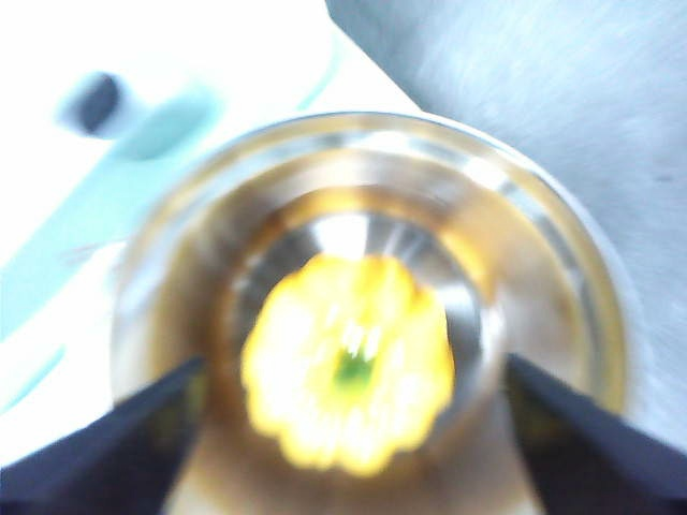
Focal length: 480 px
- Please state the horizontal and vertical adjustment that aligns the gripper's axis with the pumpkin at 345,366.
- left 0.3cm / down 2.4cm
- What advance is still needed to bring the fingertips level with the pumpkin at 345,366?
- 3.8cm
